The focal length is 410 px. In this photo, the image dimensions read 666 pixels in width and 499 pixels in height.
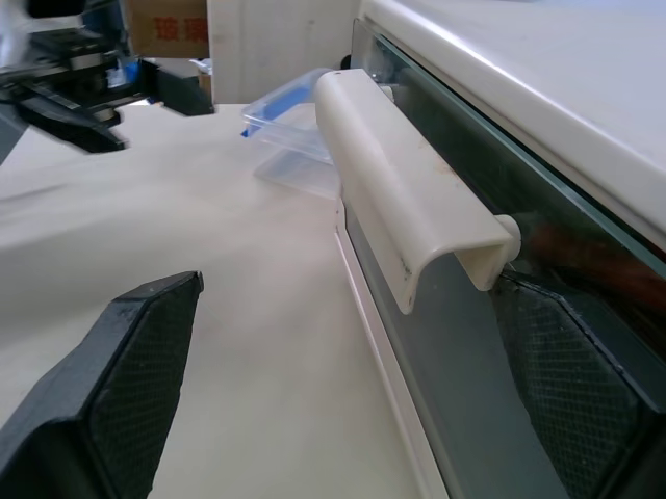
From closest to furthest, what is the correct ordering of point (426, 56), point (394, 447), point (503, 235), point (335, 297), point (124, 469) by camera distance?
point (124, 469)
point (503, 235)
point (426, 56)
point (394, 447)
point (335, 297)

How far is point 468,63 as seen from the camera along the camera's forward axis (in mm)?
122

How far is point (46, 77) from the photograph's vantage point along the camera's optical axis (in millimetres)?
210

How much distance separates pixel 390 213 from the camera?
10.0 centimetres

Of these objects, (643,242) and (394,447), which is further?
(394,447)

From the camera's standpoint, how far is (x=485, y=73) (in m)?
0.114

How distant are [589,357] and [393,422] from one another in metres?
0.171

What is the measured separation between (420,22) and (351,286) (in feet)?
0.578

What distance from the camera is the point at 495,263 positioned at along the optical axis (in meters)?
0.093

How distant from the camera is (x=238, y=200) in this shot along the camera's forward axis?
0.395 m

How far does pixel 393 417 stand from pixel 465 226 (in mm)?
159

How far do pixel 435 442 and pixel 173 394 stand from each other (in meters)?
0.142

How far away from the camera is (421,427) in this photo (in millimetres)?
195

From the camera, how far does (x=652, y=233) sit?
0.239 ft

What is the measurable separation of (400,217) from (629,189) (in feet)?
0.146

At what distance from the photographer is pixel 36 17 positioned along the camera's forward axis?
0.222 m

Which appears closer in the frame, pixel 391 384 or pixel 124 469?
pixel 124 469

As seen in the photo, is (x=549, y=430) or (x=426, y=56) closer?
(x=549, y=430)

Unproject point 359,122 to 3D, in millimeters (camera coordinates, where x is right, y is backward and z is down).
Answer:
(10, -132, -41)

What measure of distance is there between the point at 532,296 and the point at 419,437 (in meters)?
0.139

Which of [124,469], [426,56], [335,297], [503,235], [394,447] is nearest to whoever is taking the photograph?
[124,469]

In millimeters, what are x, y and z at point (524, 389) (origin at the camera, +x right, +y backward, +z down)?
(39, -81, 28)

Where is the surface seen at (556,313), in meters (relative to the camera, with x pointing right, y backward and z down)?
(0.040, -0.071, 0.011)
